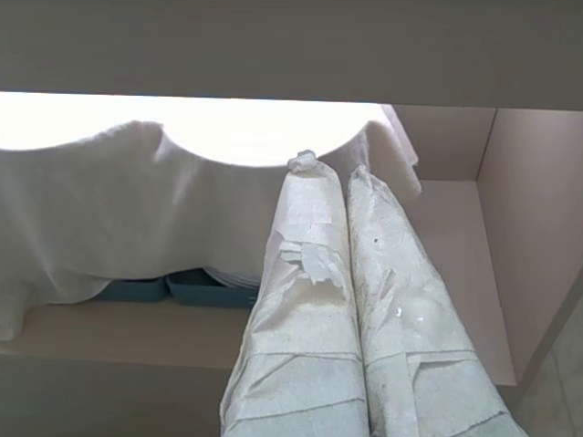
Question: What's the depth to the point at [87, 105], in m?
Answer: 0.650

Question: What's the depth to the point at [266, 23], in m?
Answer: 0.375

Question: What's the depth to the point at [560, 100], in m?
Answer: 0.411

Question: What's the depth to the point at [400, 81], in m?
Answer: 0.404

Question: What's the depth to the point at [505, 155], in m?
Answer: 0.784

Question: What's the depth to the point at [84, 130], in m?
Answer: 0.631

